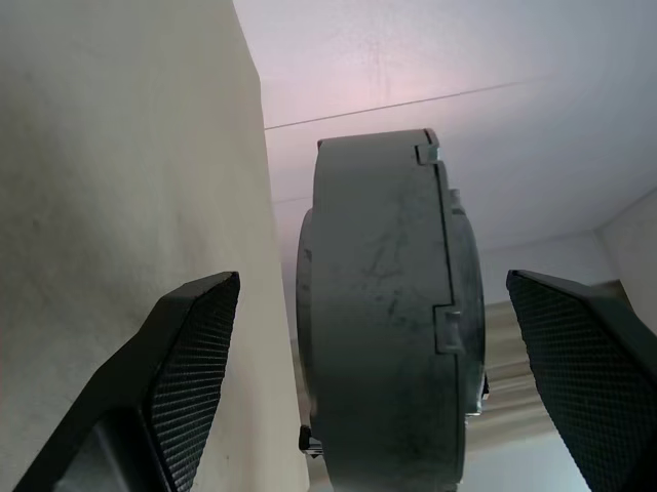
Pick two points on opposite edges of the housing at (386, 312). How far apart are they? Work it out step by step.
True span: about 4.3 cm
Edges: (298, 317), (483, 307)
Span in pixels = sqrt((483 - 298)^2 + (317 - 307)^2) = 185 px
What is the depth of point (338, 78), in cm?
86.2
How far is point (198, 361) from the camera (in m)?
0.08
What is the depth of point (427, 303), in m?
0.09
